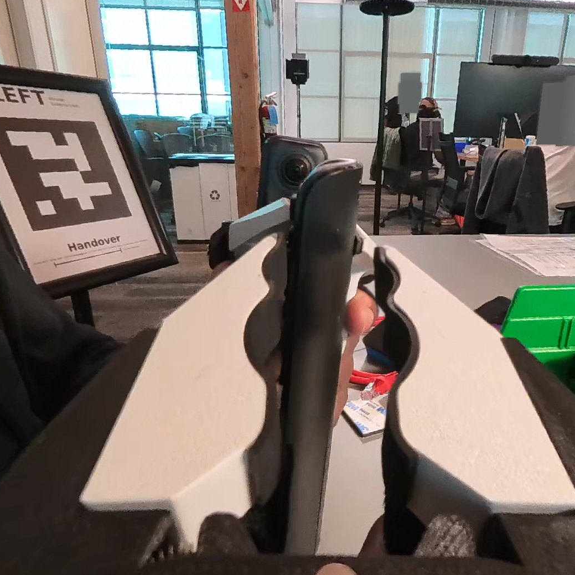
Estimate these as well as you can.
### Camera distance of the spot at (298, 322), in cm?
13.6 centimeters

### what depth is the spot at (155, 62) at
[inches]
195.6 inches

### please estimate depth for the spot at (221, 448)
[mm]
72 millimeters

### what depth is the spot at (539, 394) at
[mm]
77 millimeters

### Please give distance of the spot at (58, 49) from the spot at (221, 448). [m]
4.072 meters

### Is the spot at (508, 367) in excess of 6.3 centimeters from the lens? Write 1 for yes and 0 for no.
1

